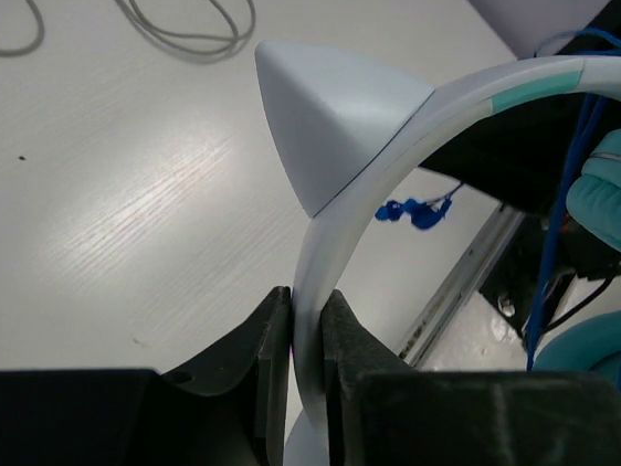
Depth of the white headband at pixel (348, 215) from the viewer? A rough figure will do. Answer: around 0.11 m
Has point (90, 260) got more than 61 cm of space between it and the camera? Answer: no
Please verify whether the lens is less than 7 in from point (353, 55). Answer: yes
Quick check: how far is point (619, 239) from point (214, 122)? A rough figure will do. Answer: around 0.39 m
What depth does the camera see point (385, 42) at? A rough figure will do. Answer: around 0.57 m
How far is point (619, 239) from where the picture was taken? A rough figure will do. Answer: around 0.13 m
